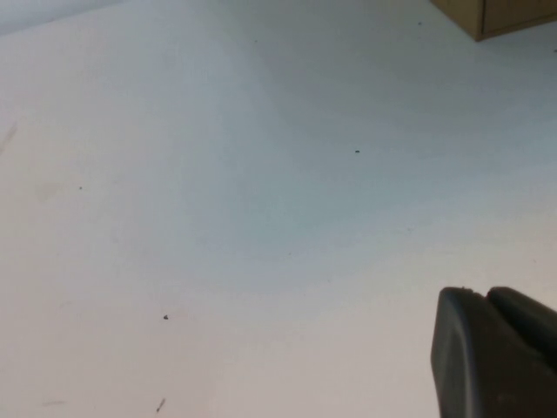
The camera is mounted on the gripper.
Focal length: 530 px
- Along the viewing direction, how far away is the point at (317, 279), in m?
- 0.283 m
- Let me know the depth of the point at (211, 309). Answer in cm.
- 28.5 cm
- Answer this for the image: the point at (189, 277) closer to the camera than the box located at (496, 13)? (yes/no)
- yes
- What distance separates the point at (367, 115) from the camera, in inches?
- 14.9 in
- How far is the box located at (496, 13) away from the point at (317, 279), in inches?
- 10.5 in
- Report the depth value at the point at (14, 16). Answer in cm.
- 67.0 cm
